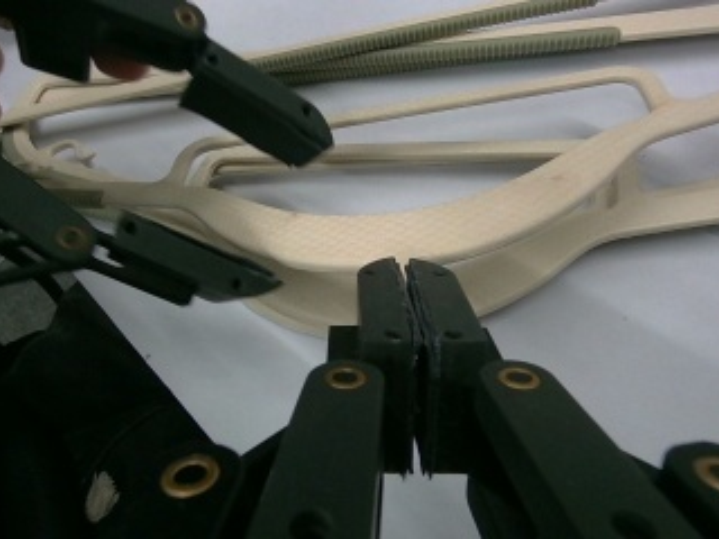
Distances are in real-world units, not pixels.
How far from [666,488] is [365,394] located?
0.118 feet

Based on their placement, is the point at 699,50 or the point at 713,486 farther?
the point at 699,50

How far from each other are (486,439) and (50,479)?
23.6 centimetres

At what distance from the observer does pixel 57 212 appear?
10.1 centimetres

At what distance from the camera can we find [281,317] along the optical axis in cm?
15.7

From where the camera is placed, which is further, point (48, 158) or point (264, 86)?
point (48, 158)

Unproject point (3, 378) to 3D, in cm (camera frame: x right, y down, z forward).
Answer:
(-22.5, 6.9, 30.6)

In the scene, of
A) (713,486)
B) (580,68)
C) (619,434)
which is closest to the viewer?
(713,486)

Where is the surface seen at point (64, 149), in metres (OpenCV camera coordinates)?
(-0.140, -0.057, 0.229)

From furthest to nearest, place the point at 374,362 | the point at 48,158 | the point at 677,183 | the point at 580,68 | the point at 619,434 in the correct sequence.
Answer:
the point at 48,158
the point at 580,68
the point at 677,183
the point at 619,434
the point at 374,362

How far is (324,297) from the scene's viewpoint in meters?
0.15

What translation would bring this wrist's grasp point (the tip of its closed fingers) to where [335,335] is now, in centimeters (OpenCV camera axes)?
(-1.3, 0.5, -2.8)

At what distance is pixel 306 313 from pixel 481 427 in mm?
86

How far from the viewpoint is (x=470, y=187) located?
168 millimetres

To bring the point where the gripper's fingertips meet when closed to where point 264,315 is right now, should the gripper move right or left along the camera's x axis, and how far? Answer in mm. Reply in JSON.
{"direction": "left", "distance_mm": 41}

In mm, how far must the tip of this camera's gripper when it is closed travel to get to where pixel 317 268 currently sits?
19

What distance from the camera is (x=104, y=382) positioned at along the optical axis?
10.92 inches

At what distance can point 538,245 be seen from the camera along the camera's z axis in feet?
0.45

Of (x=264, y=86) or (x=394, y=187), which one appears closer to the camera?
(x=264, y=86)

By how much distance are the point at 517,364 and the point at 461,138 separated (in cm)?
12.6

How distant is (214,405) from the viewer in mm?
155

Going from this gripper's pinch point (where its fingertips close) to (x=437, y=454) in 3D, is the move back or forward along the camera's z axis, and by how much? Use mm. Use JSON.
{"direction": "back", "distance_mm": 38}

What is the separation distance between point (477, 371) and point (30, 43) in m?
0.14

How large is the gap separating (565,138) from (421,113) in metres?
0.05

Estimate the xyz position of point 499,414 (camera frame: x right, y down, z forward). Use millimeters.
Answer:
(17, 18, 61)

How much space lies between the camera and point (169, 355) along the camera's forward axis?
167 mm

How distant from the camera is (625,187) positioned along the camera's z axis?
5.77 inches
